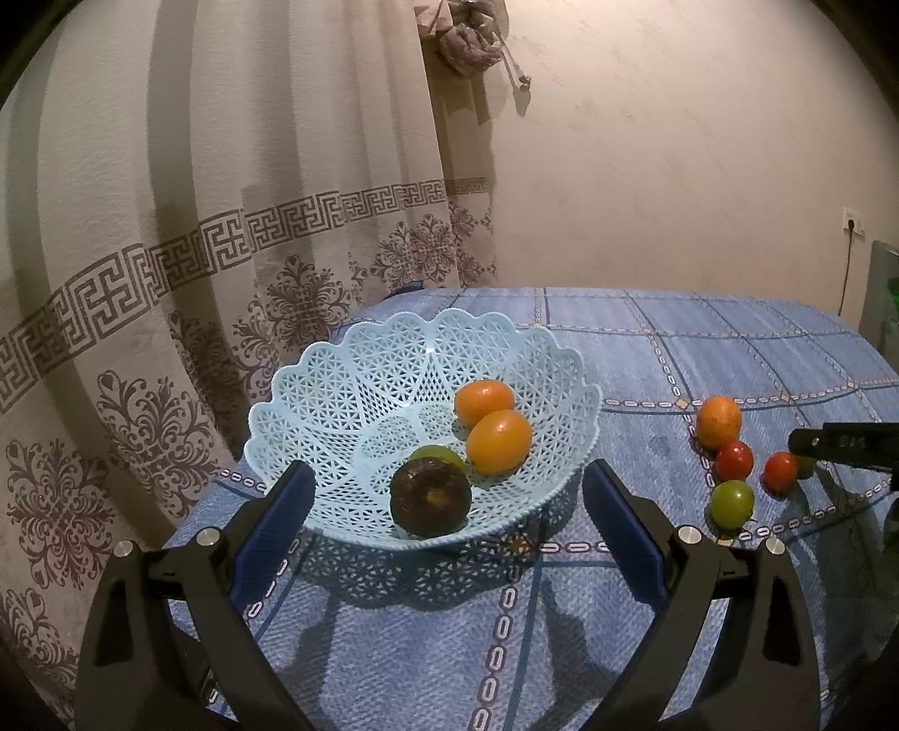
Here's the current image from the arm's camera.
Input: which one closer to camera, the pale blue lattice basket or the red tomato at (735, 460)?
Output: red tomato
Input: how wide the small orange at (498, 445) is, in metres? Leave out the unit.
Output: 0.042
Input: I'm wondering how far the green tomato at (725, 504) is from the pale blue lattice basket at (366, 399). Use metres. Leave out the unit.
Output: 0.266
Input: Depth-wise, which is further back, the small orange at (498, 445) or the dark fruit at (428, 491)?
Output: small orange
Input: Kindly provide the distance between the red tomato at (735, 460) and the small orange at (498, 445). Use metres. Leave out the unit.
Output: 0.158
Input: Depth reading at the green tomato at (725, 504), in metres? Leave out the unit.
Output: 0.134
